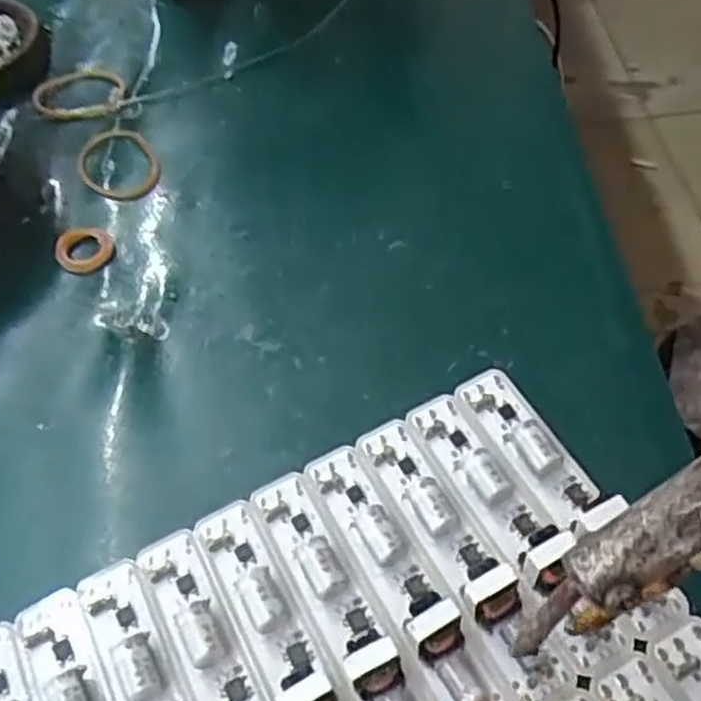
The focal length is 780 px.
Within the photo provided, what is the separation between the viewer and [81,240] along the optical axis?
0.255 m

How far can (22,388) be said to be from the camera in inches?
8.85

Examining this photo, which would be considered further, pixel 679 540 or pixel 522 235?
pixel 522 235

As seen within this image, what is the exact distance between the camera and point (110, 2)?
0.347m

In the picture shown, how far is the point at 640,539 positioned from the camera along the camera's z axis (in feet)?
0.454

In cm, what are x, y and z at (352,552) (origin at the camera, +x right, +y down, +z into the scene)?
(0.0, 4.8, 18.7)

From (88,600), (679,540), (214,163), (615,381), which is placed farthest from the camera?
(214,163)

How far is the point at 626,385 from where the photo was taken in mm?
210

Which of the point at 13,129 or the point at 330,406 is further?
the point at 13,129

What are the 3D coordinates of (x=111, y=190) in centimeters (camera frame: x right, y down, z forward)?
(-8.3, -5.5, 27.2)

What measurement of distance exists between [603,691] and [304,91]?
0.230 meters

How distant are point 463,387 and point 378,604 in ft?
0.204

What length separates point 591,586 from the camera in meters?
0.141

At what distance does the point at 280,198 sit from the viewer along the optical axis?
266mm

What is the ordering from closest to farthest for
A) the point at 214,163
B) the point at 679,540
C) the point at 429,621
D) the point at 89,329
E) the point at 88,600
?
the point at 679,540, the point at 429,621, the point at 88,600, the point at 89,329, the point at 214,163

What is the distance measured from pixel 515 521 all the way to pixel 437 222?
0.104m

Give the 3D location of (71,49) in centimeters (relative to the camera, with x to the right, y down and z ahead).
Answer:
(-11.6, -12.6, 32.7)

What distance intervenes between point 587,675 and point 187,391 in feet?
0.410

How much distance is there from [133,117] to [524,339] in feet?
0.561

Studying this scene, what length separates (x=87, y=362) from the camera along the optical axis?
227 millimetres

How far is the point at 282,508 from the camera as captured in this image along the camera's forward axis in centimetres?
19.4

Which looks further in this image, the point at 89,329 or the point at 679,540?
the point at 89,329

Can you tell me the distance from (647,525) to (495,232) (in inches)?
5.08
